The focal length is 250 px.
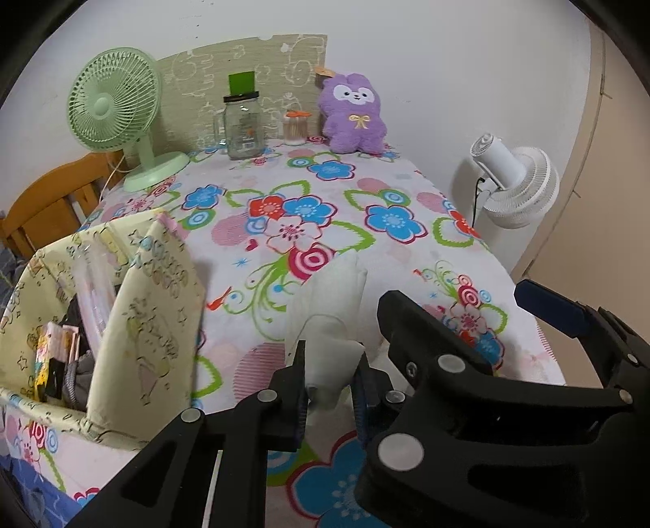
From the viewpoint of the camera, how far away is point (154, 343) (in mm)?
114

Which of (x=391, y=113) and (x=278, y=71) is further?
(x=391, y=113)

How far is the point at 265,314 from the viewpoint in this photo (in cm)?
20.7

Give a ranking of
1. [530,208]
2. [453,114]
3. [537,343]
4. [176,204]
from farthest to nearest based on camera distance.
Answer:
[453,114], [530,208], [176,204], [537,343]

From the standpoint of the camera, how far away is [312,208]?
31.5 centimetres

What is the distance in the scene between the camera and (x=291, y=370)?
0.089 meters

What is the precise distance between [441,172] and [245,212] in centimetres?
65.9

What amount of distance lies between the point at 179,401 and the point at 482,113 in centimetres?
92.4

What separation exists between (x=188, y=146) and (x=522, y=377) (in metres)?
0.776

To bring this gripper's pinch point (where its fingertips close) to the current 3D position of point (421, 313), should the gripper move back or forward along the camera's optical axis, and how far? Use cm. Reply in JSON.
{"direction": "back", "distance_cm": 5.5}

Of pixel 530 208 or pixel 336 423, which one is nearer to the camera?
pixel 336 423

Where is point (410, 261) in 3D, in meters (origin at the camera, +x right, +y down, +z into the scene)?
(0.089, -0.024, 0.256)

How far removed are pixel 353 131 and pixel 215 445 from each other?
0.524 meters

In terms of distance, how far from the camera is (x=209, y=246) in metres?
0.263

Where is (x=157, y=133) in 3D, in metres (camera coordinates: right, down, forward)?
(-0.439, -0.390, 0.447)

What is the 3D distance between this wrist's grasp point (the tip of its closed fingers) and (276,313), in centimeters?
8.9

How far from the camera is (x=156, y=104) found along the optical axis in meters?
0.276

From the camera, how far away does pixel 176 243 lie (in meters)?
0.156

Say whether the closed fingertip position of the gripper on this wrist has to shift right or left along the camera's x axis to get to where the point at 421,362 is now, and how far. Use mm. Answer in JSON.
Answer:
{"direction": "right", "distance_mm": 26}

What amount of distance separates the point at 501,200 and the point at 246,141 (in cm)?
66.1

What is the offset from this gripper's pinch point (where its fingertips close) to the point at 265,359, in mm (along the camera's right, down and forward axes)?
(-47, 22, 50)

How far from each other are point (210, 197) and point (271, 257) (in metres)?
0.185

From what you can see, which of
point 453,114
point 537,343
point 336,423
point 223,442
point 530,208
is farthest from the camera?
point 453,114

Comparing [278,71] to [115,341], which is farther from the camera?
[278,71]

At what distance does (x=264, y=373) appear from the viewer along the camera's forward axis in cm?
17.2

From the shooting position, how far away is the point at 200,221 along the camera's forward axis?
0.972 ft

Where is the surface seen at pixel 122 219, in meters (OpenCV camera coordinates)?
(-0.156, -0.049, 0.138)
